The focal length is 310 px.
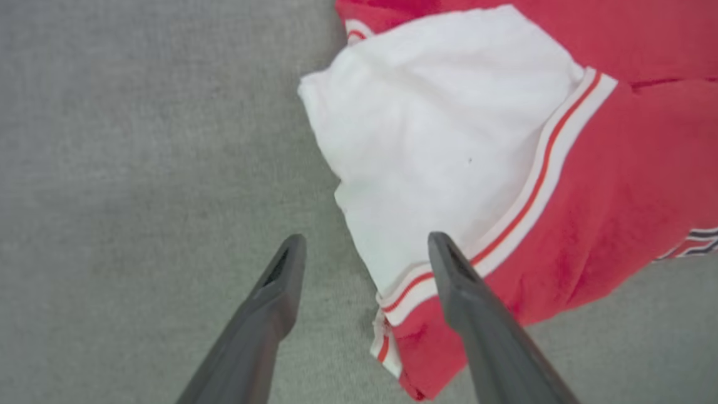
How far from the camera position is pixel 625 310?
169 mm

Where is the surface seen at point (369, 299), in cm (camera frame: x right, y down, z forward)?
(0.5, 5.0, 15.8)

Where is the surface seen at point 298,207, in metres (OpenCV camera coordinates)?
(-0.030, 0.002, 0.155)

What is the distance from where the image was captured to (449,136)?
146 mm

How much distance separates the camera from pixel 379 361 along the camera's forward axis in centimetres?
15.9

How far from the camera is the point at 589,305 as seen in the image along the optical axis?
0.548 ft

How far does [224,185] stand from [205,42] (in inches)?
2.99

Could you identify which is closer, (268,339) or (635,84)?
(268,339)

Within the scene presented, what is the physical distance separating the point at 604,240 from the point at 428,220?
0.10m

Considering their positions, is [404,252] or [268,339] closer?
[268,339]

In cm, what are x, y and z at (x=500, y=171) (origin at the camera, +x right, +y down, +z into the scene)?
(7.1, -1.5, 15.0)

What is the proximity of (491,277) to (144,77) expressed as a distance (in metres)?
0.20

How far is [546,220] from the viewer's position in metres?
0.15

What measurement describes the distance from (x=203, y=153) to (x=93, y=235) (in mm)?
69

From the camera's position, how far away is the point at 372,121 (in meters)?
0.14

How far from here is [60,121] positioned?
0.507 ft

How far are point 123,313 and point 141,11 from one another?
0.515ft

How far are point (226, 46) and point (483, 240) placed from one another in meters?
0.16

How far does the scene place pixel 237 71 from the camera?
156 millimetres

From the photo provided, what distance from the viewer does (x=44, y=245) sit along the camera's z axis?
0.499 feet

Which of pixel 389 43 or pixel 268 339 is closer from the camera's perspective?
pixel 268 339
